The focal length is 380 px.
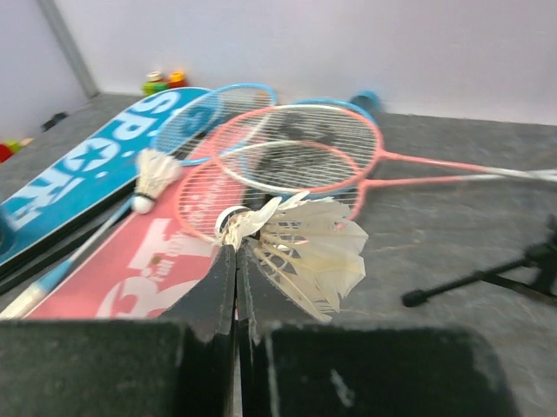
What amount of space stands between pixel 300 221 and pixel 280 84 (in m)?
0.60

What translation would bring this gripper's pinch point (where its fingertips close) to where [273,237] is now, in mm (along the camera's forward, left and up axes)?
(8, -14, 5)

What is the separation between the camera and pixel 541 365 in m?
0.32

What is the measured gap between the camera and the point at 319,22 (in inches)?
23.72

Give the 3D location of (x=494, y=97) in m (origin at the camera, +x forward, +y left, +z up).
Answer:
(0.571, -0.309, 0.159)

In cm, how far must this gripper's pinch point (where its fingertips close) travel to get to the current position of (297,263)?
2.7

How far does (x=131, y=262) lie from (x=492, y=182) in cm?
44.4

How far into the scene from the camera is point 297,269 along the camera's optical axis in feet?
0.52

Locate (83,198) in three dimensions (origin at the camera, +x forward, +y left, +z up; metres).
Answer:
(0.555, 0.303, 0.015)

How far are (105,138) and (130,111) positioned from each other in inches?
3.70

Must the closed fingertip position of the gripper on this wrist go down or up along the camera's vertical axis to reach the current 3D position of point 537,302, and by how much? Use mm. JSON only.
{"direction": "down", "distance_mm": 66}

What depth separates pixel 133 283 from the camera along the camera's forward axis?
41.8cm

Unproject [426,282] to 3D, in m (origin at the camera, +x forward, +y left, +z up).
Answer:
(0.384, -0.144, -0.073)

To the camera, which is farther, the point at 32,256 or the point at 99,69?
the point at 99,69

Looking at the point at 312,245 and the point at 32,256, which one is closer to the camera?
the point at 312,245

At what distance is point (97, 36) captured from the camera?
32.71 inches

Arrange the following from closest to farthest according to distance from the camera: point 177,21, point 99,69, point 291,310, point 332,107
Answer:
point 291,310 < point 332,107 < point 177,21 < point 99,69

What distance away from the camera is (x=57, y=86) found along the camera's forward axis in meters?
0.88

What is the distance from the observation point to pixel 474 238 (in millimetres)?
415

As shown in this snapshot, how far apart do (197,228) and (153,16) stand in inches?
20.23

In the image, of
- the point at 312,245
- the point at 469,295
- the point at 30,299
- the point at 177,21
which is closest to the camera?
the point at 312,245

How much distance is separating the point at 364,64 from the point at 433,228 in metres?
0.32

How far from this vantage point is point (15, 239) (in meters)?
0.51

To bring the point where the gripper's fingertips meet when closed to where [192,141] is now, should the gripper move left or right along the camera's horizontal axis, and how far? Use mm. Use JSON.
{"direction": "left", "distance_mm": 126}

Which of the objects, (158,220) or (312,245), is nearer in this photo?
(312,245)

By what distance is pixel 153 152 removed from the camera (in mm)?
500

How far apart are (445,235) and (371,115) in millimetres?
271
